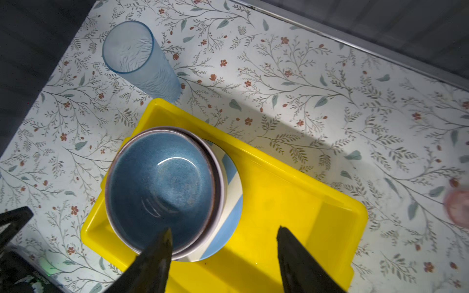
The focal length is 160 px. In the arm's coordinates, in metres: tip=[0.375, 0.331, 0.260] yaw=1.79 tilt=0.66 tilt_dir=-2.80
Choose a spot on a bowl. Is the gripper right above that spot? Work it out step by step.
Bowl: at (165, 189)
Going straight down, the gripper lands at: (235, 196)
Offset right in the image ≈ -0.108 m
Offset up in the image ≈ 0.014 m
Image right, in the arm's axes = (cos(yaw), sin(yaw)) = (cos(1.79), sin(1.79)) = (-0.217, 0.976)
Image up, in the arm's axes = (-sin(yaw), cos(yaw)) = (-0.976, -0.217)
Move = offset right × image right + offset up × image up = -0.108 × (-0.217, 0.976) + 0.014 × (-0.976, -0.217) = (0.010, -0.108) m
Goal = tip + move = (0.375, 0.331) + (0.010, -0.108) = (0.385, 0.223) m
Length of the move = √(0.010² + (-0.108)²) = 0.108 m
Lined up (within 0.02 m)? 0.108 ≥ 0.02, so no
